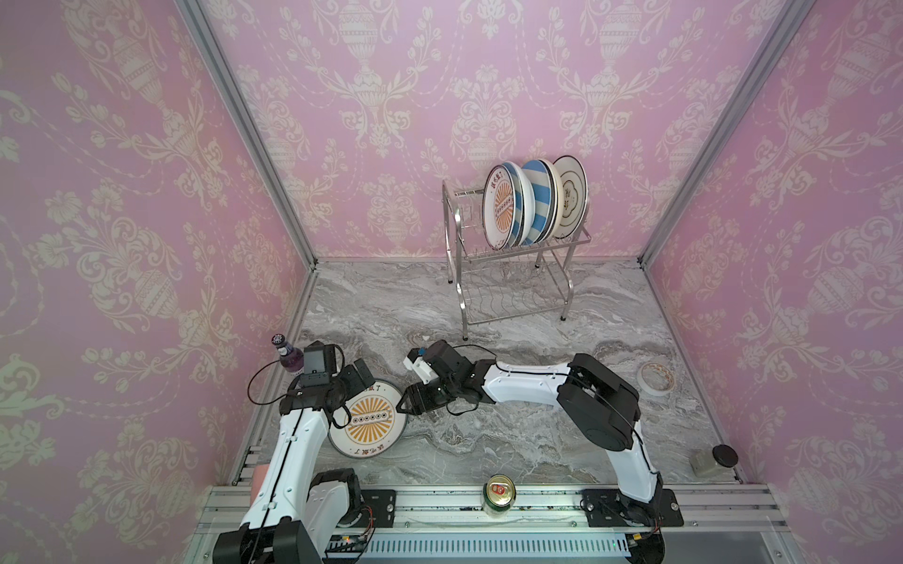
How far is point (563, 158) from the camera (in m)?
0.853
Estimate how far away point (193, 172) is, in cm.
73.7
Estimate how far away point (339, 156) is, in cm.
97.7
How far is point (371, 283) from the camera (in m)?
1.171
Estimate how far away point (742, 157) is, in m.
0.884
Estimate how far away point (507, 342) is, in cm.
102.5
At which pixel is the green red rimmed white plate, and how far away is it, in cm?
(561, 199), 77.3 cm
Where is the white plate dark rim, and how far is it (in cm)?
(575, 184), 83.8 cm
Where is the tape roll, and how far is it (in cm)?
(655, 378), 95.2 cm
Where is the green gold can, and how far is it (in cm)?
(499, 494), 67.7 cm
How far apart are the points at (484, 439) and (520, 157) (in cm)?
75.5
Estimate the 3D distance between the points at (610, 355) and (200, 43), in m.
1.238
